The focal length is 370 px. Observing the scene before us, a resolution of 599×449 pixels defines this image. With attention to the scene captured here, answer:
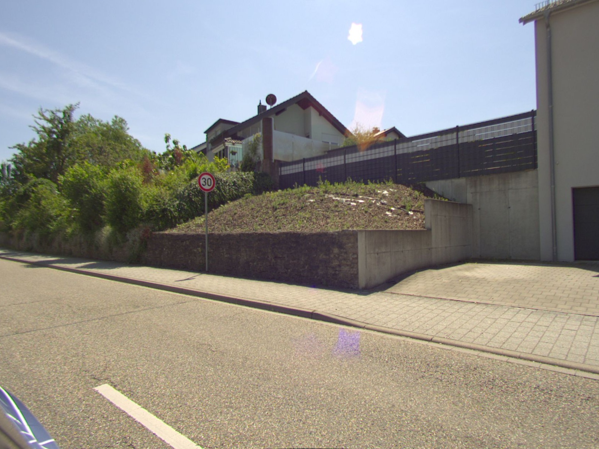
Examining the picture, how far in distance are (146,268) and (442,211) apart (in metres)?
10.2

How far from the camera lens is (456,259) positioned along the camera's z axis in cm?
1133

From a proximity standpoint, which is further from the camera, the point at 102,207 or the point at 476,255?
the point at 102,207

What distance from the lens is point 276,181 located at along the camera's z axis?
1940 cm

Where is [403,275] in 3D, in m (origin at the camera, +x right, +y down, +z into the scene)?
(2.45, 1.17, 8.75)

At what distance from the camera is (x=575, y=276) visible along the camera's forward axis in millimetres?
7452

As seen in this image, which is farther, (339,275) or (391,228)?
(391,228)

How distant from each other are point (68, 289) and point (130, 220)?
5715 mm

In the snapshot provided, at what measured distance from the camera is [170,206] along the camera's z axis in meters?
15.3

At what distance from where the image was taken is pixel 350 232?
26.5 feet

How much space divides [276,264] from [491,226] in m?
7.52

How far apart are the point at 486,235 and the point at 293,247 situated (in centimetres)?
715

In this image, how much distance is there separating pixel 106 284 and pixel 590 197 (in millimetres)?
14007

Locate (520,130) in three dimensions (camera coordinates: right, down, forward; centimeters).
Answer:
(712, -294, 1177)

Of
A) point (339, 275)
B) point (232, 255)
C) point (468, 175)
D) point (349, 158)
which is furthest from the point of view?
point (349, 158)

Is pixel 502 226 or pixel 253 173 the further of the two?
pixel 253 173

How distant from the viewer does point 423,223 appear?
413 inches

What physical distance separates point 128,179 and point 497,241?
46.4 feet

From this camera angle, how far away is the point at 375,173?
50.9 ft

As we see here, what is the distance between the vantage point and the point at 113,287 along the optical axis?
979 centimetres

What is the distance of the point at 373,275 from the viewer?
7.83 meters

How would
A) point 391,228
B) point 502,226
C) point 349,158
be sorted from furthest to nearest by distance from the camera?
point 349,158, point 502,226, point 391,228

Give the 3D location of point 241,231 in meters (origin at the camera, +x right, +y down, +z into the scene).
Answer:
(-1.77, 0.20, 11.56)
